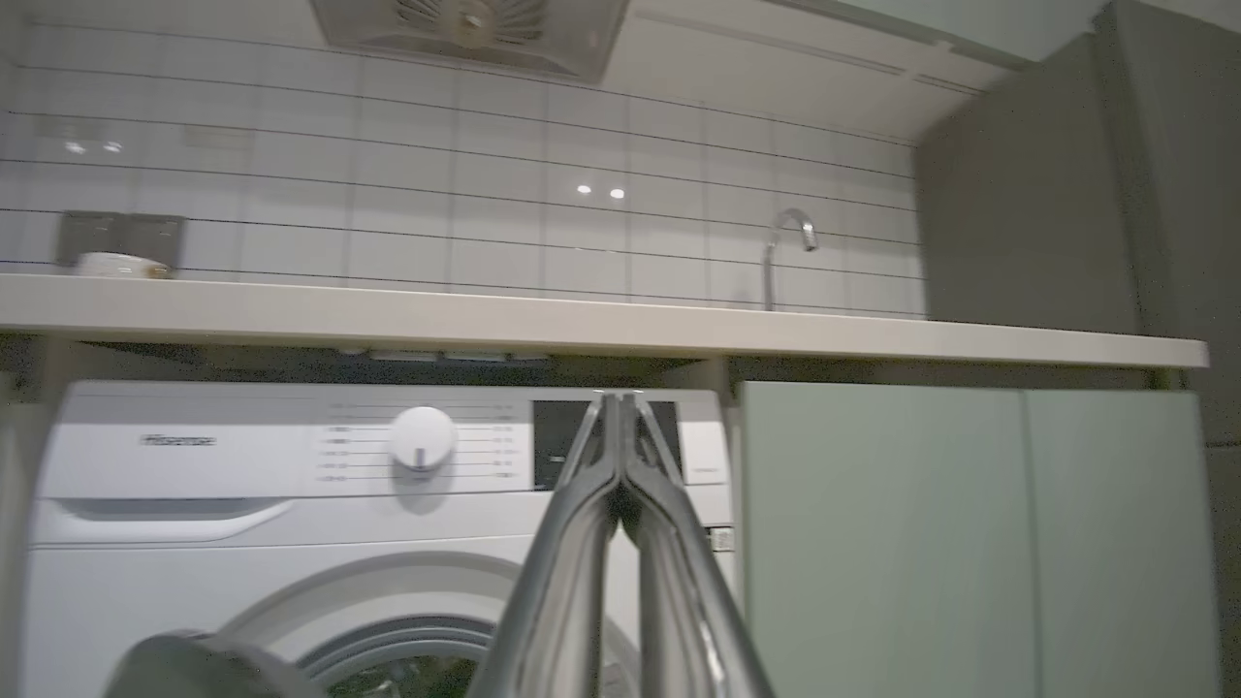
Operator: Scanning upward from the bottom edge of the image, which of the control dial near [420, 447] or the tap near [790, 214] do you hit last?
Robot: the tap
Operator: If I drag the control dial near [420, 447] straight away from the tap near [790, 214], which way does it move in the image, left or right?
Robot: left
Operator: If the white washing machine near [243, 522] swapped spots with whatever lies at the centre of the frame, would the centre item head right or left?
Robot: left
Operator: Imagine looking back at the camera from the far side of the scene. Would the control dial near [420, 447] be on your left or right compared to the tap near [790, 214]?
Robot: right
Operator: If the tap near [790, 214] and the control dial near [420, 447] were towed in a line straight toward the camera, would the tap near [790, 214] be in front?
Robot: no
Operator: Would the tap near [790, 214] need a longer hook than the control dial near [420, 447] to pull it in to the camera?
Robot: yes
